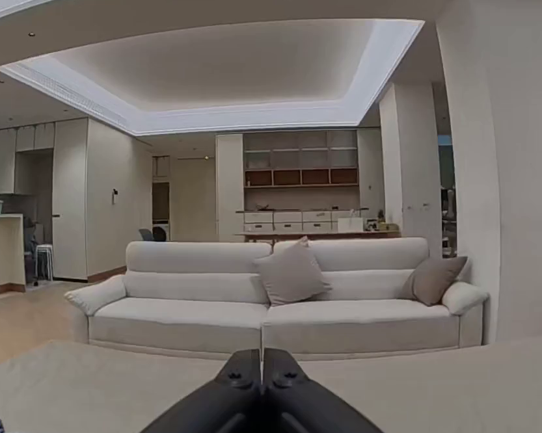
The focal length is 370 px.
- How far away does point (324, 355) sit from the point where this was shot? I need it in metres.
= 2.02
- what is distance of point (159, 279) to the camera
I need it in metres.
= 2.68
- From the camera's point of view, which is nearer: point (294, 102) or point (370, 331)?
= point (370, 331)
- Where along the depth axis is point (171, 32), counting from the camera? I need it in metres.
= 3.05
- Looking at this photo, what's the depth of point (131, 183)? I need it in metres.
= 6.15
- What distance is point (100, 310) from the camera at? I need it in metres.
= 2.24
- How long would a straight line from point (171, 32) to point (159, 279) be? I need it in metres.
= 2.21
